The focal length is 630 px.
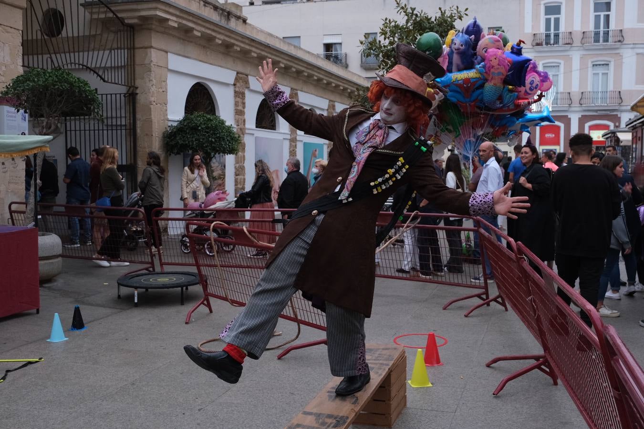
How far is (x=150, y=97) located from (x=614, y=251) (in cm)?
877

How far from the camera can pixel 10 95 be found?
8.17 m

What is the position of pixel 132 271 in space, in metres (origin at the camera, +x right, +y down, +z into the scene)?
(-2.45, 0.74, 8.17)

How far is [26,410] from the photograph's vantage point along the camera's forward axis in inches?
163

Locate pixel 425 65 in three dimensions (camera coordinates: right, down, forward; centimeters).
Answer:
(59, -85, 358)

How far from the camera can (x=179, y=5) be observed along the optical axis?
12406mm

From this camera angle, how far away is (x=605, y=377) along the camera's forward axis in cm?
274

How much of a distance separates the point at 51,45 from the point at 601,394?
13.1 meters

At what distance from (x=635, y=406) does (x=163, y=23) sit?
1184 centimetres

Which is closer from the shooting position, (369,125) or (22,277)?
(369,125)

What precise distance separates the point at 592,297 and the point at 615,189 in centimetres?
104

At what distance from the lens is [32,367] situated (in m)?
5.03

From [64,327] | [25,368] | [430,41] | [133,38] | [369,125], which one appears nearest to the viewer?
[369,125]

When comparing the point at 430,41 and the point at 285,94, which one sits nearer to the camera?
the point at 285,94

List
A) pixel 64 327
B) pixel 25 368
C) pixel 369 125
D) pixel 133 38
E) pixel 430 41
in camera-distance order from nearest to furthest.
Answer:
pixel 369 125, pixel 25 368, pixel 64 327, pixel 430 41, pixel 133 38

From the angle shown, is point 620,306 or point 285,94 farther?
point 620,306

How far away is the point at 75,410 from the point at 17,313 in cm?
300

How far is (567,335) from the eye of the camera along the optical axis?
3.51m

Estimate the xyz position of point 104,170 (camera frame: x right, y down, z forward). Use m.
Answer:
(-3.48, -0.70, 10.11)

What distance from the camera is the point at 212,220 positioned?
6711 mm

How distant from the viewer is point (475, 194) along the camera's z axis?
11.2 feet

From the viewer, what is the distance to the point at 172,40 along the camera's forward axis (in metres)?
12.9

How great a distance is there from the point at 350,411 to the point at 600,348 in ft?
4.95
